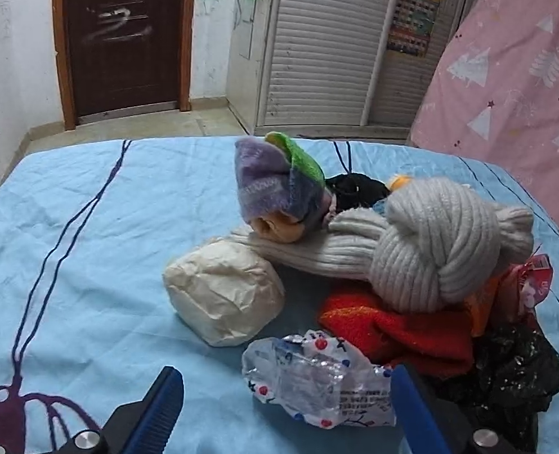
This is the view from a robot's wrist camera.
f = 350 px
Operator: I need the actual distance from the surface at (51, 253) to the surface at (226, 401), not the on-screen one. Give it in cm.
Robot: 14.9 centimetres
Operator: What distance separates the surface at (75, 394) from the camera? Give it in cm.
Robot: 12.3 centimetres
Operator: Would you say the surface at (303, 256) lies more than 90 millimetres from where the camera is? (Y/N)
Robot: Y
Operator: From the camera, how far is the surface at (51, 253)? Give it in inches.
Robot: 7.4 inches
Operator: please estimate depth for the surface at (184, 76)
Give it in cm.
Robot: 217.1 centimetres
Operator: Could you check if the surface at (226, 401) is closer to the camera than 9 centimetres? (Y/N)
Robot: N
